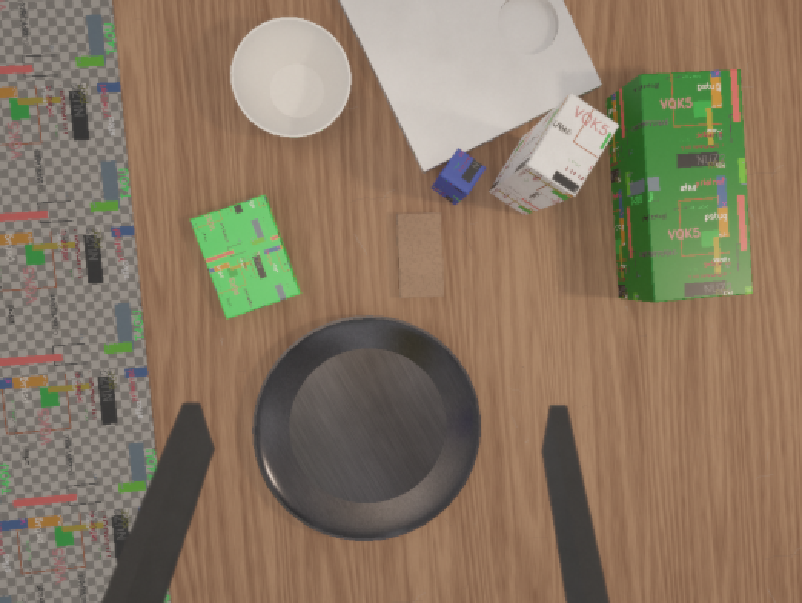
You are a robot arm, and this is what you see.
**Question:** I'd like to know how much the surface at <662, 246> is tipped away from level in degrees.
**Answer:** 0 degrees

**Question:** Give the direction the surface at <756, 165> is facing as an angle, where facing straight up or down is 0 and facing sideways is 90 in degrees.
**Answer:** 0 degrees

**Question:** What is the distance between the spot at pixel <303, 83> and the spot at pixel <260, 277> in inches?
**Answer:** 6 inches

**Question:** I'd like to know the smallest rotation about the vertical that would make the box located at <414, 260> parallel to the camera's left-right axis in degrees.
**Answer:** 88 degrees

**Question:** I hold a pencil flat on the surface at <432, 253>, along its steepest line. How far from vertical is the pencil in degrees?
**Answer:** 90 degrees

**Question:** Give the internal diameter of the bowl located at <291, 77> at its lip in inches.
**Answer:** 3 inches

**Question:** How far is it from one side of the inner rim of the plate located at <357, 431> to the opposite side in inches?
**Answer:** 7 inches

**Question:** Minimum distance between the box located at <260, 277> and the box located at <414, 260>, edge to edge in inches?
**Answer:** 3 inches

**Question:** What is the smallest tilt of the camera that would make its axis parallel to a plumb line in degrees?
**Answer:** 3 degrees

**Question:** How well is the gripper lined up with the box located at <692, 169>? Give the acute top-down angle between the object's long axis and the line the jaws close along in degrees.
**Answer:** 85 degrees

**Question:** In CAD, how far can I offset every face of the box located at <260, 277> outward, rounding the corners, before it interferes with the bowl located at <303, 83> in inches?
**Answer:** 2 inches

